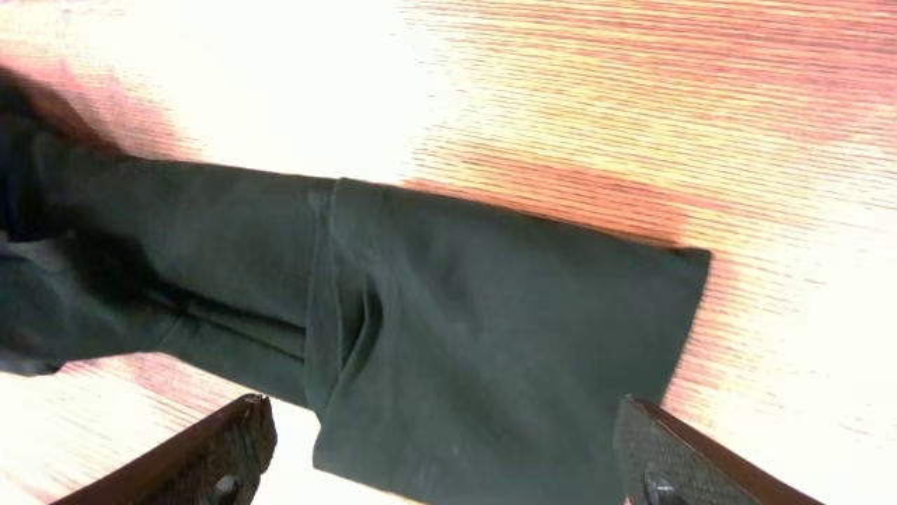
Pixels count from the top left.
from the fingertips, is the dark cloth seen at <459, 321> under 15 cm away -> yep
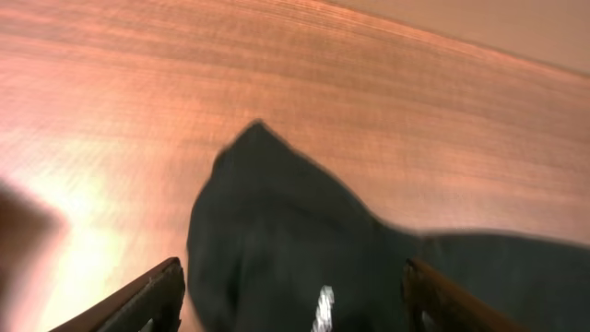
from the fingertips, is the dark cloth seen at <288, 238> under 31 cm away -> yep
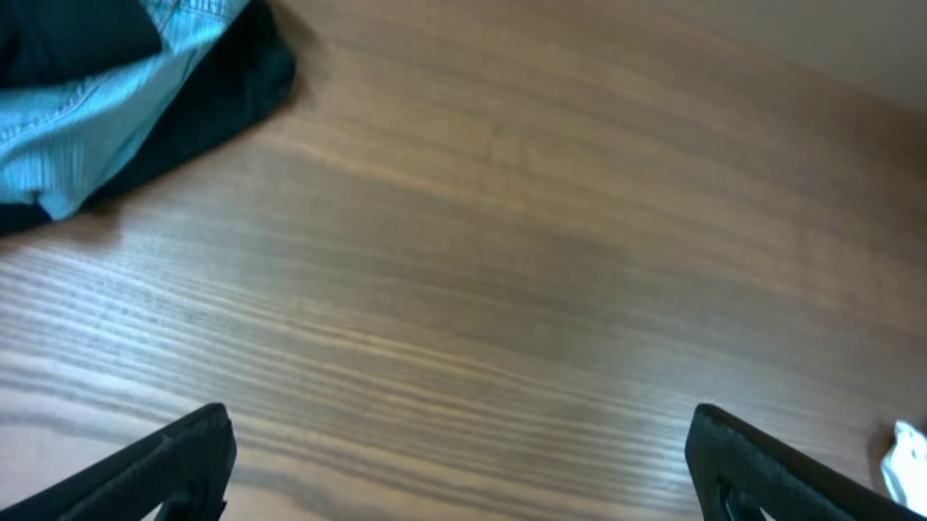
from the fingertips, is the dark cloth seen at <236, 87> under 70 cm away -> yep
